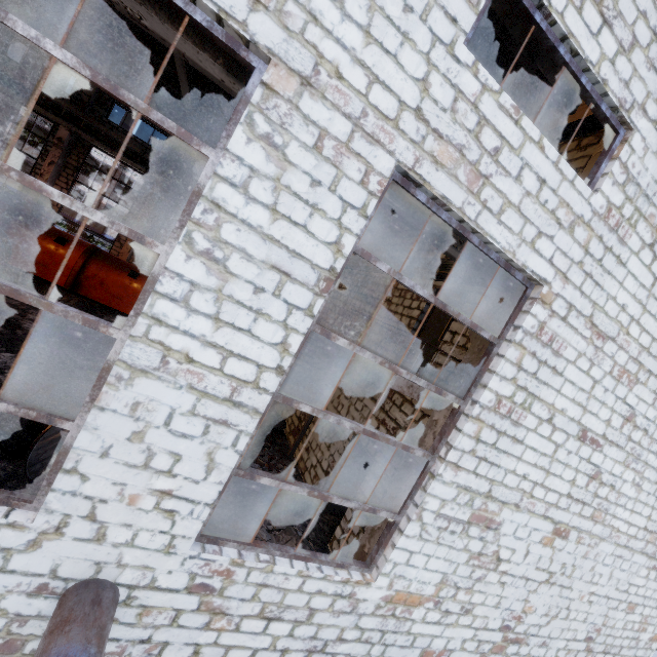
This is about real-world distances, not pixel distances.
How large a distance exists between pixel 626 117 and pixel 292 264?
5.21 m

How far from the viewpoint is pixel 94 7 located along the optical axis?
1270 cm

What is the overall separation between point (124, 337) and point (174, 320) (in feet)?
1.77

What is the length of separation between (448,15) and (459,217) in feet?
6.82

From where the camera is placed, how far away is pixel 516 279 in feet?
16.0

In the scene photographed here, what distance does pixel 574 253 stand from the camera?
15.9ft

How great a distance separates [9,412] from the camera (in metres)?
3.17

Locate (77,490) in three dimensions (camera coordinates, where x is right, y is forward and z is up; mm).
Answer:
(-2582, 3379, -1663)

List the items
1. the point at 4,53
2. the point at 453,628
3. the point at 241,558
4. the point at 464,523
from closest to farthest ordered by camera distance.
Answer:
the point at 241,558, the point at 464,523, the point at 453,628, the point at 4,53

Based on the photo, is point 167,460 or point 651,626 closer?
point 167,460

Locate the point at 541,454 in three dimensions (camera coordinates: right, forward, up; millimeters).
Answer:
(3647, 5625, -2153)

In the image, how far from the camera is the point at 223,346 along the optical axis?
3.53 metres

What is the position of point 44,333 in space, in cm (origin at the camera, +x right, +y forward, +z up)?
(-864, 1000, -14)

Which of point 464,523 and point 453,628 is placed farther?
point 453,628

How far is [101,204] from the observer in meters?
33.6

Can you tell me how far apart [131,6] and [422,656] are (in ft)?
33.3

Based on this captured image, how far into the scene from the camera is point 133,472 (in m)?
3.52

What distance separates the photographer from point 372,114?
138 inches

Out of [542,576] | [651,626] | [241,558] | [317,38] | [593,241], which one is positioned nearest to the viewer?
[317,38]

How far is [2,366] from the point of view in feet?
24.7

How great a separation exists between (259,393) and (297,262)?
155 cm

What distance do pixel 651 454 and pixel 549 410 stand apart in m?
3.46

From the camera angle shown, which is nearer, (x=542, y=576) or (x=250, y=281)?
(x=250, y=281)
